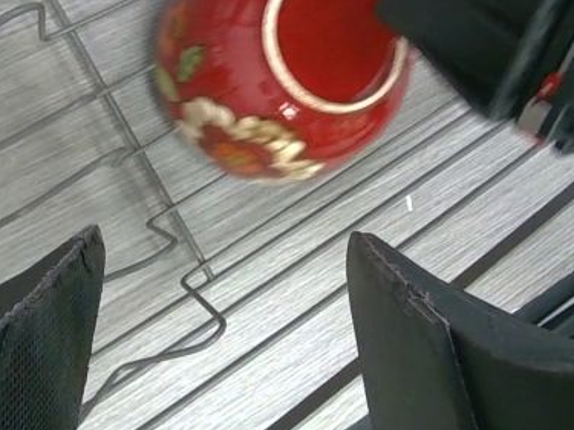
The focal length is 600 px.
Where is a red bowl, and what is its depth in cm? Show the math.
Position in the image: (282, 74)
Edges: (172, 112), (372, 12)
Apparent size = √((372 - 172)² + (112 - 12)²) = 224 px
Physical size ≈ 9.0 cm
Depth = focal length × physical size / apparent size = 600 × 9.0 / 224 = 24.1 cm
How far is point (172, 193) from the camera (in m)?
0.30
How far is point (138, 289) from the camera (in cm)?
29.3
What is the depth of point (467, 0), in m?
0.19
